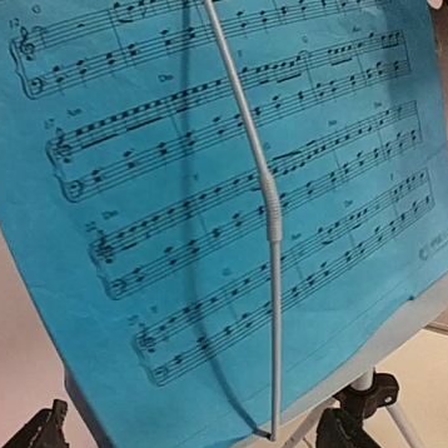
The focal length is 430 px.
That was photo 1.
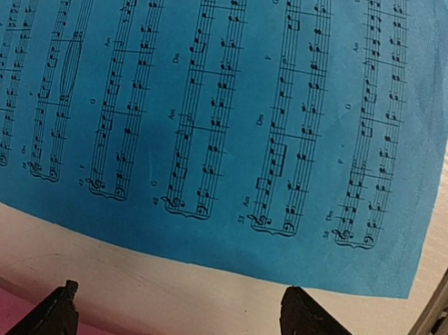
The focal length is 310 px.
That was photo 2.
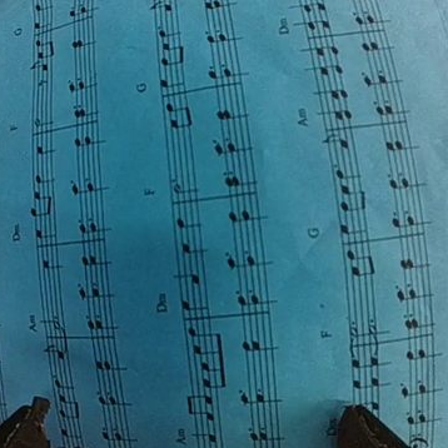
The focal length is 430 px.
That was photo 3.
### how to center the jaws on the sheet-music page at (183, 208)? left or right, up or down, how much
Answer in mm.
left: 3 millimeters; up: 42 millimeters

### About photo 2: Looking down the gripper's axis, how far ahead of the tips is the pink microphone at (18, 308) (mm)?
30 millimeters

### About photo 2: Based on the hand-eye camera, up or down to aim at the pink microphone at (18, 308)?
down

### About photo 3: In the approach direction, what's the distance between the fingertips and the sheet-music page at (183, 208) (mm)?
37 millimeters

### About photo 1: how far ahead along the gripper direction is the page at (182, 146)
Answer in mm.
60 millimeters

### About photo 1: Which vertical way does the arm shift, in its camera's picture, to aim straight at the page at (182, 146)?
up

